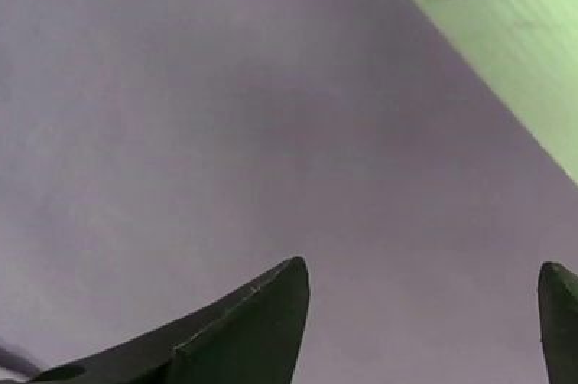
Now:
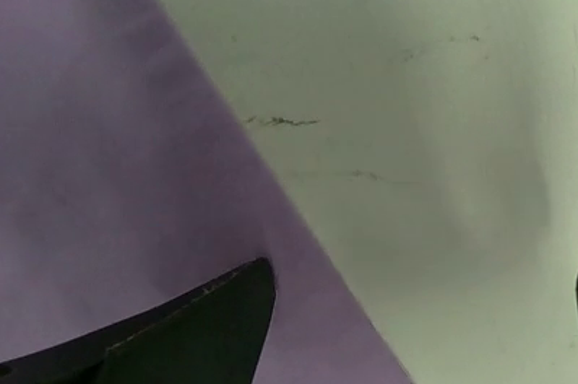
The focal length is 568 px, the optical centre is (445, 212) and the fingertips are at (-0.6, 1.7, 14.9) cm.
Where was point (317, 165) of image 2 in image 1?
[483, 25]
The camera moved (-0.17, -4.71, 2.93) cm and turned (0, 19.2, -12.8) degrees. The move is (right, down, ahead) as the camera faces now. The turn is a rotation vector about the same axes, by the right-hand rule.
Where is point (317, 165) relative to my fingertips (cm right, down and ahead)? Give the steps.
Match in image 1: (483, 25)
Lens distortion: small
Corrected for the turn = (483, 25) rotated by (0, -19.2, 12.8) degrees = (333, 13)
Shift in y = 13 - 165 = -152 px
Pixels from centre = 13 - 212 = -199 px
Depth = (focal length * move down - pixels from centre * move ahead) / shift = (568 * (-4.71) - (-199) * 2.93) / (-152) = (-2675.28 - (-583.07)) / (-152) = -2092.21 / (-152) = 13.8 cm
Right of the camera = (x - centre x) * depth / focal length = (317 - 445) * 13.8 / 568 = -3.1 cm
Down from the camera = (y - centre y) * depth / focal length = (165 - 212) * 13.8 / 568 = -1.1 cm
From the fingertips = (right, down, depth) - fingertips = (-3.1, -1.1, 13.8) - (-0.6, 1.7, 14.9) = (-2.5, -2.8, -1.1) cm
If I closed now, would that point be between the fingertips? no
